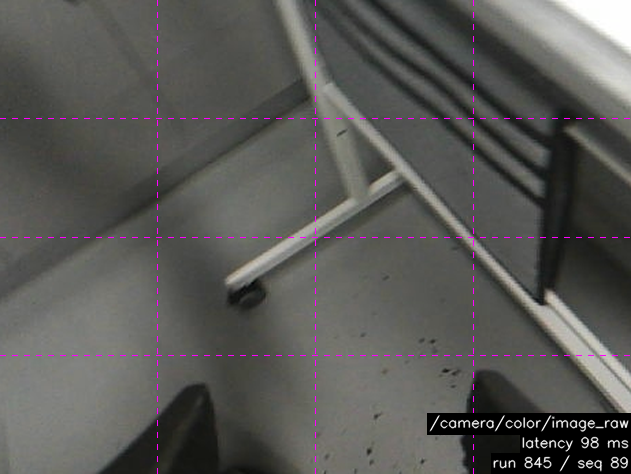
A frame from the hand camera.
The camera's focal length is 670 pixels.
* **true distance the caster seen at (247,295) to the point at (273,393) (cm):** 18.5
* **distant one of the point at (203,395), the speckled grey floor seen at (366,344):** speckled grey floor seen at (366,344)
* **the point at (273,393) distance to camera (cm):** 110.6
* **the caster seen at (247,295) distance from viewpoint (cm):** 119.2
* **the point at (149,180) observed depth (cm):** 127.6
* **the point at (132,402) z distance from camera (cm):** 116.6
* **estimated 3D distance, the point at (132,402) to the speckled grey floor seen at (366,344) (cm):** 41.6
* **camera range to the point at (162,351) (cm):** 120.0
